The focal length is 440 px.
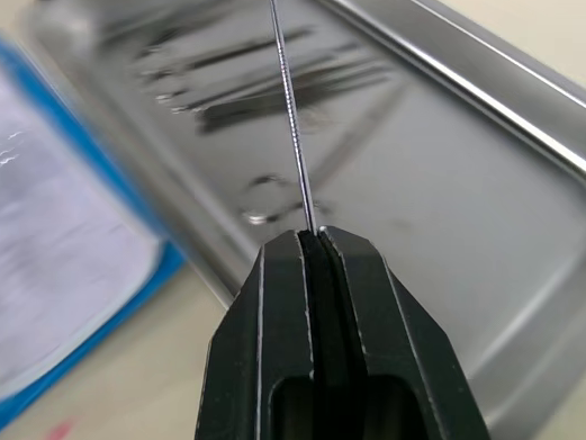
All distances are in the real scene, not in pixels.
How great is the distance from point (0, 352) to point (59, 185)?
7.5cm

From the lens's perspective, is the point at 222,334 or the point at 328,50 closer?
the point at 222,334

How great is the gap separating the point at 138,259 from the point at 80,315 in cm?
3.0

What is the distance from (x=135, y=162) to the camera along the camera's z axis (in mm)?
212

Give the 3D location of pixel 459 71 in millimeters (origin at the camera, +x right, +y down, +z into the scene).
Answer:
(94, -84, 252)

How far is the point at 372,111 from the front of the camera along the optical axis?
244 millimetres

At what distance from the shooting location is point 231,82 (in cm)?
25.8

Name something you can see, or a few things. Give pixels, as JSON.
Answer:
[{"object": "thin stiff metal probe", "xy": [291, 116]}]

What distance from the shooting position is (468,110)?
24.0cm

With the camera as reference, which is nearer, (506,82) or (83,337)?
(83,337)

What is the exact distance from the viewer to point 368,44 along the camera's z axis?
271 mm

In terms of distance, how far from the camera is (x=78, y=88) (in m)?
0.238

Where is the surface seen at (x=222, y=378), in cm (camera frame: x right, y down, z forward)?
(-0.9, 2.1, 5.8)

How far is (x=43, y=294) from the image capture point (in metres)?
0.167

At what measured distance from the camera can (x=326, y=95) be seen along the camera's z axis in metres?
0.252

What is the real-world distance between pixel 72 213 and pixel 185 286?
60 mm

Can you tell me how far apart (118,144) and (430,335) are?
0.195m
